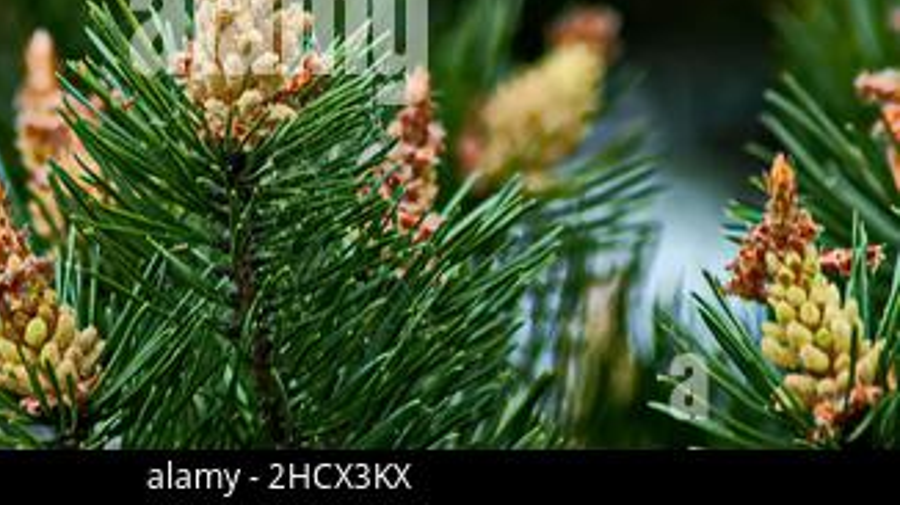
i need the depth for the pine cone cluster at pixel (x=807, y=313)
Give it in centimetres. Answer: ~36cm
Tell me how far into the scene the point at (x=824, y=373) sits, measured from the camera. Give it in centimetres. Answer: ~36cm
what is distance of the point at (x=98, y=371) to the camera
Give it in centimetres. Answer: ~38cm
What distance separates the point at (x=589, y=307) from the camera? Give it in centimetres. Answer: ~47cm
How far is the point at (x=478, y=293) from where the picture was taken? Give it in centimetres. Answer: ~39cm
